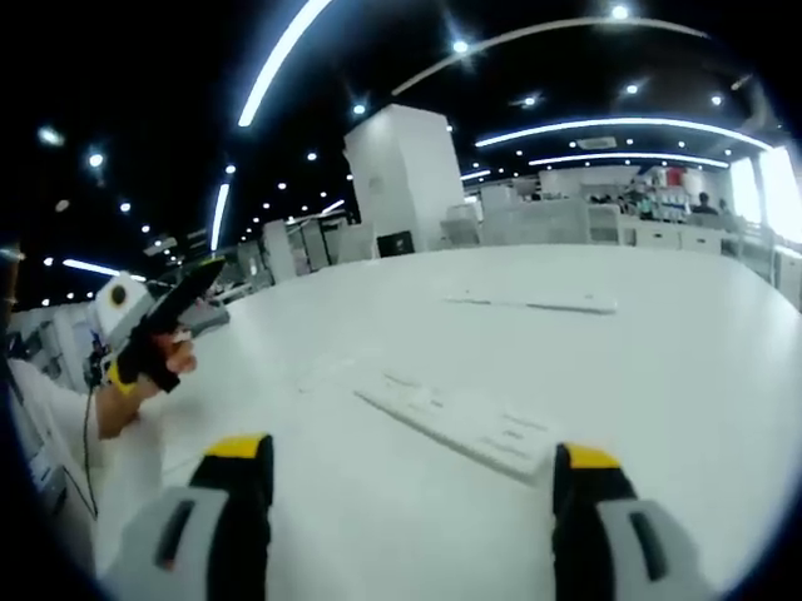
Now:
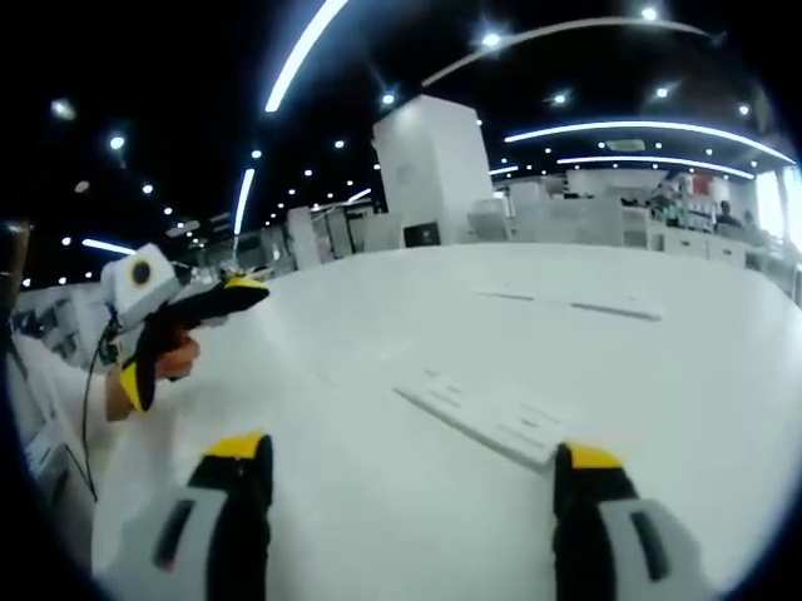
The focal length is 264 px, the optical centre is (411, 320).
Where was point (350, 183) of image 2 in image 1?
[323, 195]
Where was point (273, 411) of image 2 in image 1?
[255, 423]
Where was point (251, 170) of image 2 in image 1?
[225, 186]
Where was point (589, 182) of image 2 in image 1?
[562, 181]
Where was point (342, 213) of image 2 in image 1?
[317, 225]
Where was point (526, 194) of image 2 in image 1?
[498, 198]
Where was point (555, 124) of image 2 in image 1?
[526, 126]
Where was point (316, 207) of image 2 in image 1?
[291, 220]
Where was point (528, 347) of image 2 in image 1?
[484, 348]
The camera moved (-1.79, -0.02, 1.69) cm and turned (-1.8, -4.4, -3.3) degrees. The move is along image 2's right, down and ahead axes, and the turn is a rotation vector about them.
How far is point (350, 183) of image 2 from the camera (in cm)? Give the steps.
Same point in image 1: (323, 195)
Lens distortion: too large to triangulate
Depth by eye ≈ 502.9 cm
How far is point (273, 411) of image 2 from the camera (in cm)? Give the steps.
Same point in image 1: (255, 423)
Lens distortion: too large to triangulate
Depth by eye ≈ 18.8 cm
